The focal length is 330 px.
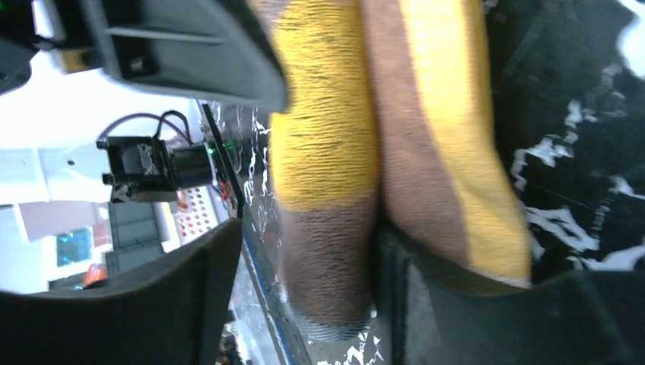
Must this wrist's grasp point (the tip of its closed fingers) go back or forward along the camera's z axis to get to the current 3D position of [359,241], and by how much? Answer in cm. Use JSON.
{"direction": "back", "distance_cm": 3.3}

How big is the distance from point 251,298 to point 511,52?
50.4cm

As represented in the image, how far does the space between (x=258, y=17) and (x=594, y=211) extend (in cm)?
12.2

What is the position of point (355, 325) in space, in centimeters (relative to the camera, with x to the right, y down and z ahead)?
(1.2, 4.9, 11.7)

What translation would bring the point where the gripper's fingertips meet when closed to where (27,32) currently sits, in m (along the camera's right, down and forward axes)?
(-0.166, -0.108, 0.043)

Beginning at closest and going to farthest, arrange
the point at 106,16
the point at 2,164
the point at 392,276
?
1. the point at 392,276
2. the point at 106,16
3. the point at 2,164

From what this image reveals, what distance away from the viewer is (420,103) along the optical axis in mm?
95

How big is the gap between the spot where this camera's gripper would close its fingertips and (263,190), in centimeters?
18.1

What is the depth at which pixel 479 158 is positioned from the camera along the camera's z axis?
0.287 feet

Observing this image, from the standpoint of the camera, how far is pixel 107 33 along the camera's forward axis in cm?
13.3

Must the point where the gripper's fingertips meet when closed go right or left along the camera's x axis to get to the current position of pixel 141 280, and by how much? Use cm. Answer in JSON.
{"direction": "left", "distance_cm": 3.4}

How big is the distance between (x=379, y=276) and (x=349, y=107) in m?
0.066

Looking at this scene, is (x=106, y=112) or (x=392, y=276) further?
(x=106, y=112)

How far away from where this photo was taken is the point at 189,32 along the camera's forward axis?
128 mm

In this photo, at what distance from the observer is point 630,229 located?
0.239ft

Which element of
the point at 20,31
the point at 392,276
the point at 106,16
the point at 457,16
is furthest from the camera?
the point at 20,31

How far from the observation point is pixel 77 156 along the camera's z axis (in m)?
0.395

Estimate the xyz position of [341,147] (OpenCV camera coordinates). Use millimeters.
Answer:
(6, -13, 110)

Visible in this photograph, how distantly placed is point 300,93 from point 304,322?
3.20 inches

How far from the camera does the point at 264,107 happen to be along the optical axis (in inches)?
5.04

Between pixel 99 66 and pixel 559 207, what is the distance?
0.182 m

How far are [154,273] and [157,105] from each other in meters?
0.749

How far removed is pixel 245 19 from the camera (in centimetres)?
12.2

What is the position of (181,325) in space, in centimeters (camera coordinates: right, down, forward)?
(-3.6, 3.6, 8.4)

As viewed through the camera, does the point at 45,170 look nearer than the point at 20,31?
No

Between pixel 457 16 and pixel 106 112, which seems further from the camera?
pixel 106 112

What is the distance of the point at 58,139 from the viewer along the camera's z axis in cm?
68.2
